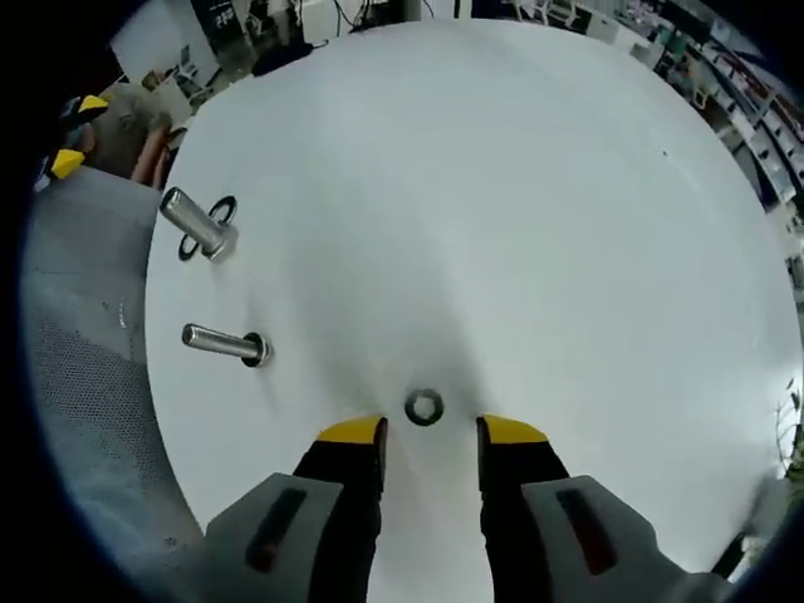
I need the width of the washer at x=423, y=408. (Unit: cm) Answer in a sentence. Width-wise, the washer at x=423, y=408 comes in at 1.9cm.
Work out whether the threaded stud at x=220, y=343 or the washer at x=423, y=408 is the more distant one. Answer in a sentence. Between the threaded stud at x=220, y=343 and the washer at x=423, y=408, the greater distance from the camera belongs to the washer.
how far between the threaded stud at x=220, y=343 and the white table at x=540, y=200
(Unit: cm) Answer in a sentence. The straight-line distance between the threaded stud at x=220, y=343 and the white table at x=540, y=200 is 20.2cm.
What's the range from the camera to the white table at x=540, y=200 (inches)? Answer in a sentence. The depth of the white table at x=540, y=200 is 6.2in.
